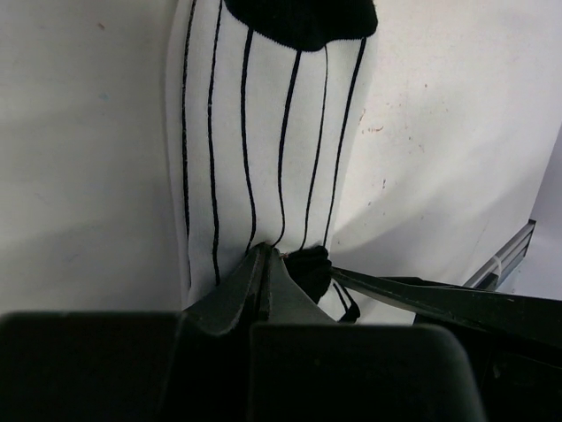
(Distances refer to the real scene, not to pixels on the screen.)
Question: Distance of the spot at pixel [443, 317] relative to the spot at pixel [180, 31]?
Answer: About 16.2 centimetres

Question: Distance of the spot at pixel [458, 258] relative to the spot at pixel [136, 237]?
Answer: About 33.5 centimetres

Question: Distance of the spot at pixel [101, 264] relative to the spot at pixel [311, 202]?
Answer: About 8.9 centimetres

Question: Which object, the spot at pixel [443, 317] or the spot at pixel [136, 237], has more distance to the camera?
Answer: The spot at pixel [443, 317]

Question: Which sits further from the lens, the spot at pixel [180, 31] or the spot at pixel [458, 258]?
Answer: The spot at pixel [458, 258]

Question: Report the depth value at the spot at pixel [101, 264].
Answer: About 10.3 centimetres

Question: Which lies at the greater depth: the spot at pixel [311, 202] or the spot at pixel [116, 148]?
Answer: The spot at pixel [311, 202]

